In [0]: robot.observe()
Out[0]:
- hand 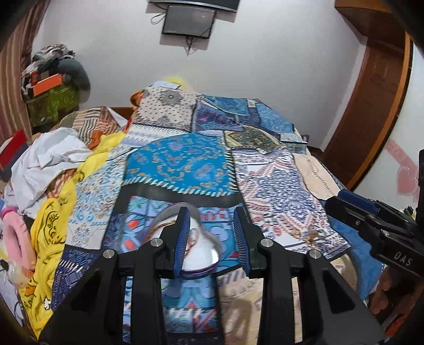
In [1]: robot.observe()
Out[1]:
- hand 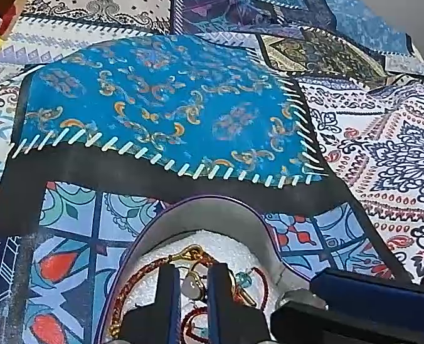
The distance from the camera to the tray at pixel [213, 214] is 0.184 m.
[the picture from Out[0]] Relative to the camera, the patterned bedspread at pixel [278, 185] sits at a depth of 0.284 m.
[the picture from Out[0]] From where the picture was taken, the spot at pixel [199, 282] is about 0.168 m away.
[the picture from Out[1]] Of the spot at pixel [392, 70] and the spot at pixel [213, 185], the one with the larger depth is the spot at pixel [392, 70].
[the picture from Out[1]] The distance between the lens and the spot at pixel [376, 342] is 0.098 m.
